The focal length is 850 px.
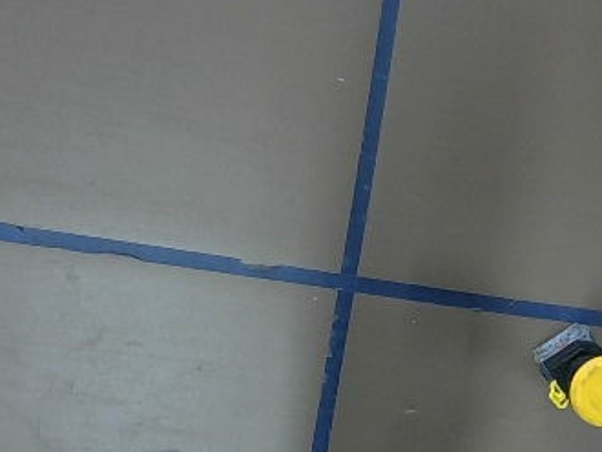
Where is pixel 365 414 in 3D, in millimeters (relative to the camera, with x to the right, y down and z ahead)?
(39, 114, 510)

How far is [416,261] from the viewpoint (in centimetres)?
49.9

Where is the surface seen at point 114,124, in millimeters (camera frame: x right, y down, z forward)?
(-103, -56, 490)

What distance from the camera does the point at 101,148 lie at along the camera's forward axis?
1.612 ft

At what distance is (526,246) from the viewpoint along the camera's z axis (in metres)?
0.498

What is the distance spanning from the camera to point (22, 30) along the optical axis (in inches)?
19.04

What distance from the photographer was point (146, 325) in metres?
0.503

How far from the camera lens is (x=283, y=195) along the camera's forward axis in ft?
1.622

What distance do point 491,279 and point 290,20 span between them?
0.620ft

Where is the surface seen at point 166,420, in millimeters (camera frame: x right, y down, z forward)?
(-79, 115, 510)

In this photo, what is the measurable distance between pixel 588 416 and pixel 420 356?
109 millimetres

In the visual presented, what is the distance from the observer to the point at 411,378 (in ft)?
1.665

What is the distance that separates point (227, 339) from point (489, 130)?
19.6 cm

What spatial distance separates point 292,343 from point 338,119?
0.134 m

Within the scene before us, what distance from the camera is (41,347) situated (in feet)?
1.656

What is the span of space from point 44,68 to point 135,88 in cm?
5.0

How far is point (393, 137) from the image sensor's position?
1.608ft

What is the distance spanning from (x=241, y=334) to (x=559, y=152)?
0.704ft
